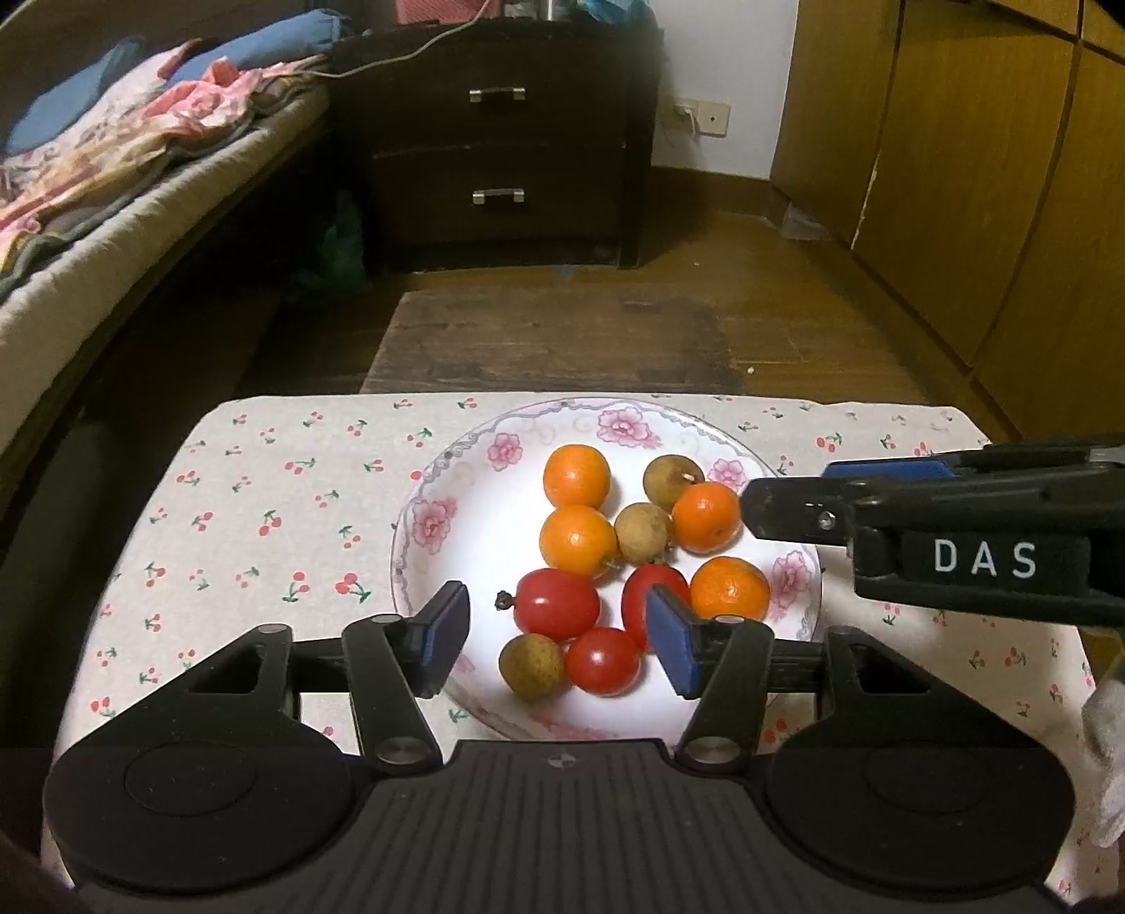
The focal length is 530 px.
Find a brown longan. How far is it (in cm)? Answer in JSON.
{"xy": [530, 664], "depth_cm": 18.3}
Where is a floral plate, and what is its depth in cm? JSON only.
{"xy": [451, 493], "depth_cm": 24.6}
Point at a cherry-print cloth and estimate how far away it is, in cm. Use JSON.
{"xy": [282, 506], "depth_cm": 26.2}
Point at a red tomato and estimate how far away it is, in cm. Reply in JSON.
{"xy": [556, 603], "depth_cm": 19.9}
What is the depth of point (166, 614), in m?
0.21
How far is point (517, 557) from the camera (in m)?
0.24
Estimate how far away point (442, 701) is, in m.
0.20
